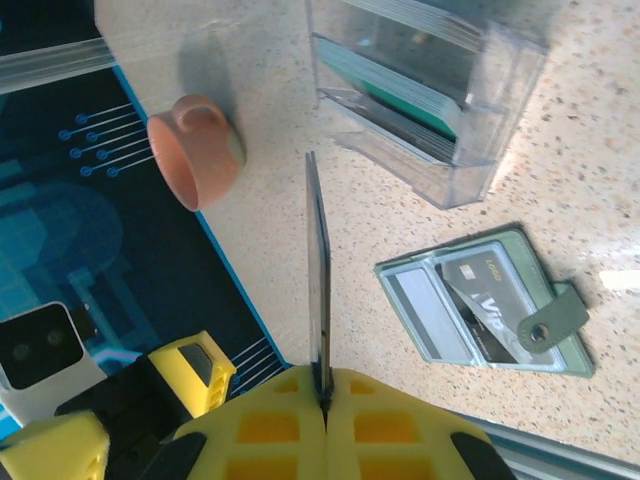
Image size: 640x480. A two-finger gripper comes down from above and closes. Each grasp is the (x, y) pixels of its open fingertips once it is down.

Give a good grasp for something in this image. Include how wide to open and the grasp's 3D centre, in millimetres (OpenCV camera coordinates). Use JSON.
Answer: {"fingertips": [[535, 282], [580, 348]], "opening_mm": 44, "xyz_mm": [134, 40, 221]}

